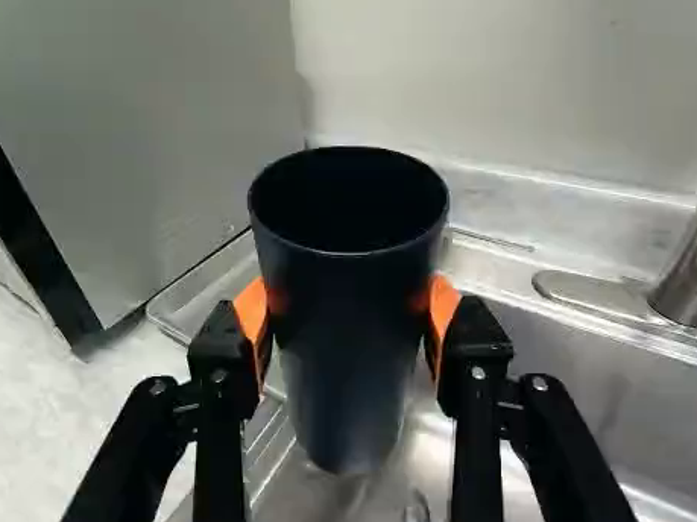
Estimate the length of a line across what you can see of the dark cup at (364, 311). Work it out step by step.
True size ≈ 5.6 cm
Endpoints: (268, 292), (422, 323)
Size in pixels = √((422 − 268)² + (323 − 292)²) = 157 px
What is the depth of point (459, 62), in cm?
45.4
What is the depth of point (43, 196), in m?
0.275
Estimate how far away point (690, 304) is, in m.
0.329
